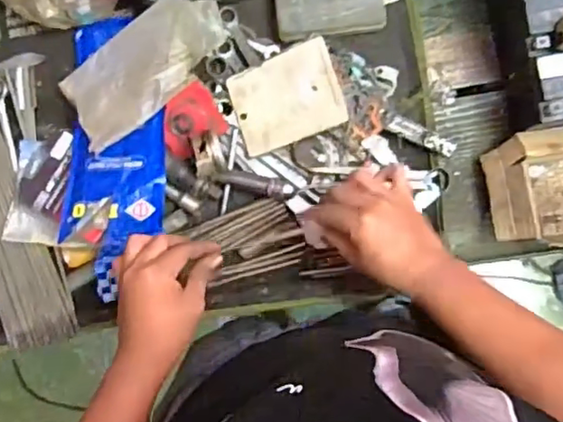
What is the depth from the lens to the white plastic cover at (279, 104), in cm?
68.2
